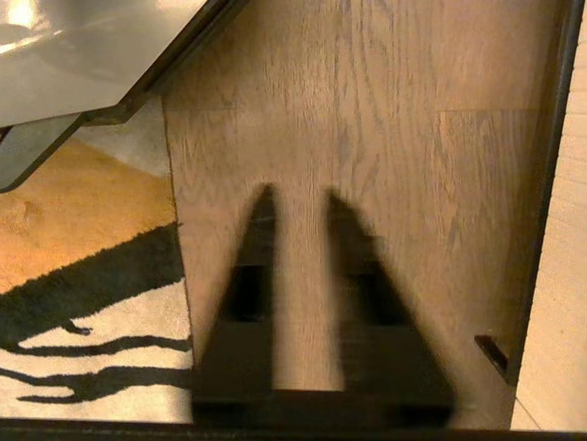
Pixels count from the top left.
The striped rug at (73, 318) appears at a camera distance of 58 cm.
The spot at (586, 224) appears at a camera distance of 38 cm.
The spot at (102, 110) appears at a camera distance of 30 cm.
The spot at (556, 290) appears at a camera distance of 43 cm.
